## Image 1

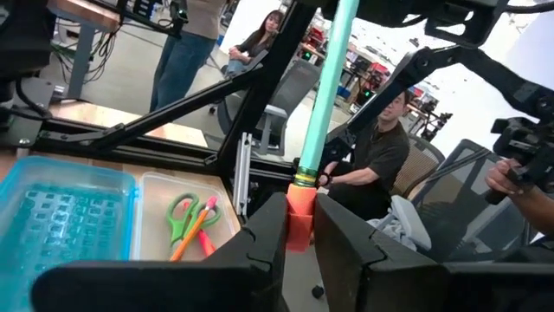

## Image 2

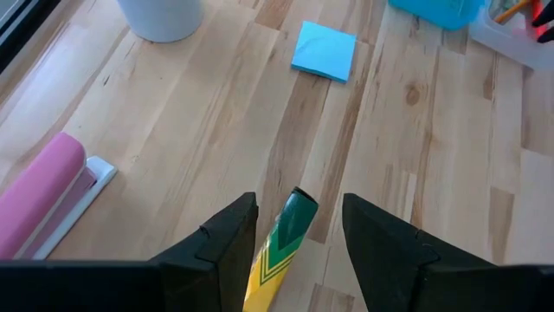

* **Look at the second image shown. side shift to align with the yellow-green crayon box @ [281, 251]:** left: 0.008 metres
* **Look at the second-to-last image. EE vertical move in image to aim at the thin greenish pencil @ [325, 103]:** up
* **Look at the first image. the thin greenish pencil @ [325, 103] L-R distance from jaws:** right: 0.007 metres
